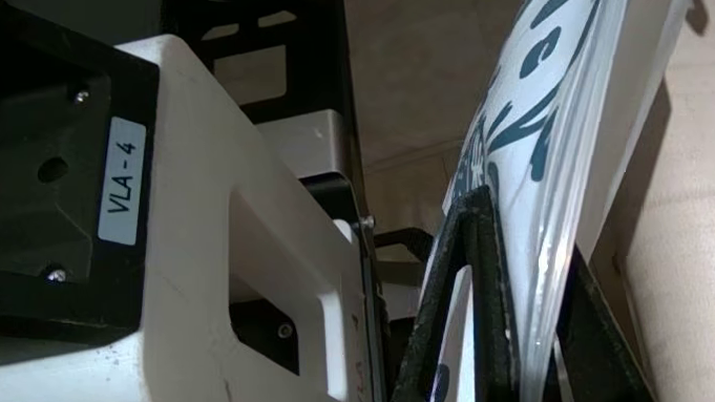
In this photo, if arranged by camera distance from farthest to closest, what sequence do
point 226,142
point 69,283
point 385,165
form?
point 385,165 > point 226,142 > point 69,283

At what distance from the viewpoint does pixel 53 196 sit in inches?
7.68

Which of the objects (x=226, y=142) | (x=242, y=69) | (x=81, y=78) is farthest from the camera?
(x=242, y=69)

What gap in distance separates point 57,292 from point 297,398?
0.14 m

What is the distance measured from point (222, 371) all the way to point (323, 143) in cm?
26.5

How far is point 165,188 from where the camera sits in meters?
0.22

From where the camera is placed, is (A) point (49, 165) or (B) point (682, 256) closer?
(A) point (49, 165)

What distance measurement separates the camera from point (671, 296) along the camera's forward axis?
10.78 inches

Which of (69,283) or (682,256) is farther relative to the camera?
(682,256)

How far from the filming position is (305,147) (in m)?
0.48

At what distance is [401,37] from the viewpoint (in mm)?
1379

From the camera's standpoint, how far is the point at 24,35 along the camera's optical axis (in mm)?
204

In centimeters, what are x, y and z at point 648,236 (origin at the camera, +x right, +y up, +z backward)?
(13.0, -1.5, -28.9)

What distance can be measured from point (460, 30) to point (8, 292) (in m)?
1.24

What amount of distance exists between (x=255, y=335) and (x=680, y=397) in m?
0.28

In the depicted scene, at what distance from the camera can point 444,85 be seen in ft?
4.23

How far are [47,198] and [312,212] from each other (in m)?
0.19

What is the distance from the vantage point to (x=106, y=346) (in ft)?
0.62

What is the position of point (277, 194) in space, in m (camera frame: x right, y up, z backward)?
(-0.035, 0.003, -0.320)

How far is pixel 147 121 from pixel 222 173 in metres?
0.05

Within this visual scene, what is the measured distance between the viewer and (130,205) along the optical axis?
20.2 cm

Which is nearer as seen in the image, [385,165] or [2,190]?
[2,190]

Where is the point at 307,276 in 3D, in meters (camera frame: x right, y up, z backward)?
(-0.025, -0.039, -0.358)
